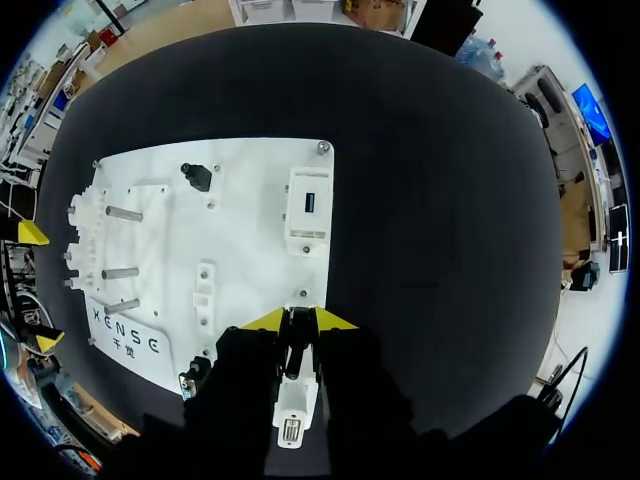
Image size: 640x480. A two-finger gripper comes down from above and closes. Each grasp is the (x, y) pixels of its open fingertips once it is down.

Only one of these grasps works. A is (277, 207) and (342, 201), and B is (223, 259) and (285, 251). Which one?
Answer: A

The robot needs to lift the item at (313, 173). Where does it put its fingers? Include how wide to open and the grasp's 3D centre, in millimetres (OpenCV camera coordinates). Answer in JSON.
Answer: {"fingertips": [[273, 208], [345, 210]], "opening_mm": 52, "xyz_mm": [1, -18, 151]}

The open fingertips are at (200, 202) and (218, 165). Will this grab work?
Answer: Yes

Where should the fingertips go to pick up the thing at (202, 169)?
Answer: [[185, 181], [227, 182]]

